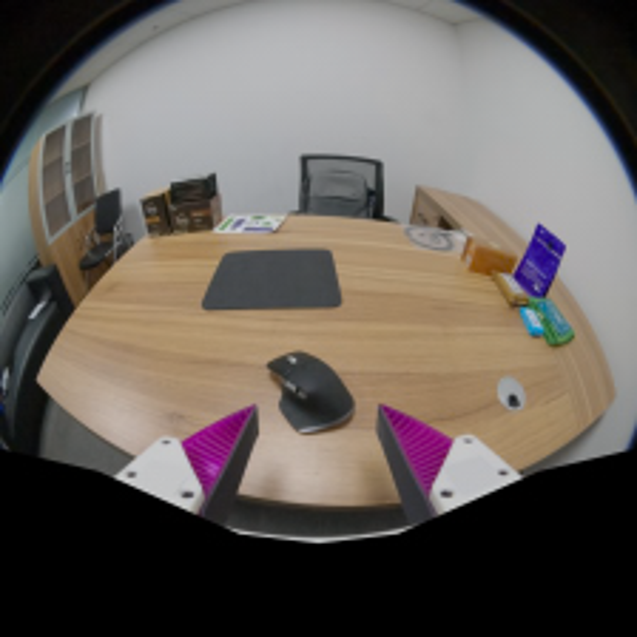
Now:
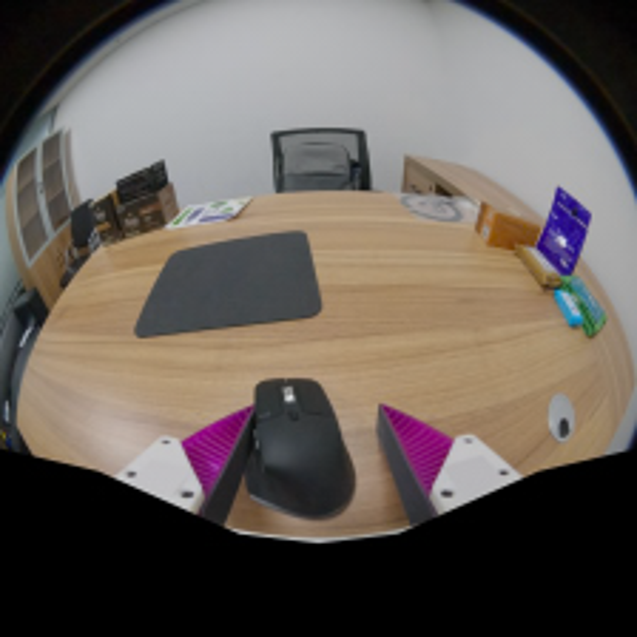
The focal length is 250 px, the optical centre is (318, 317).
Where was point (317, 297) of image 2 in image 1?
[338, 295]
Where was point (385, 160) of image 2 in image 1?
[398, 188]
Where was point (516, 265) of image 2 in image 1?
[490, 287]
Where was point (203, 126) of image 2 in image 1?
[235, 137]
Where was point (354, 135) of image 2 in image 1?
[372, 164]
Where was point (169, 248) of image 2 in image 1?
[220, 249]
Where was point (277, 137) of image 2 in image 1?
[305, 161]
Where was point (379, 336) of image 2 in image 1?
[377, 322]
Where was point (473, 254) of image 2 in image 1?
[454, 277]
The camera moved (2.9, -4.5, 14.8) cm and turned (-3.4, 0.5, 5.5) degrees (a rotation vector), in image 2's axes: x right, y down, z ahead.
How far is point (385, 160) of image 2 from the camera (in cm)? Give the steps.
Same point in image 1: (398, 188)
Lens distortion: too large to triangulate
Estimated depth: about 141.1 cm
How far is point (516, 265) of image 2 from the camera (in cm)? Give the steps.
Same point in image 1: (490, 287)
Lens distortion: too large to triangulate
Estimated depth: about 35.9 cm
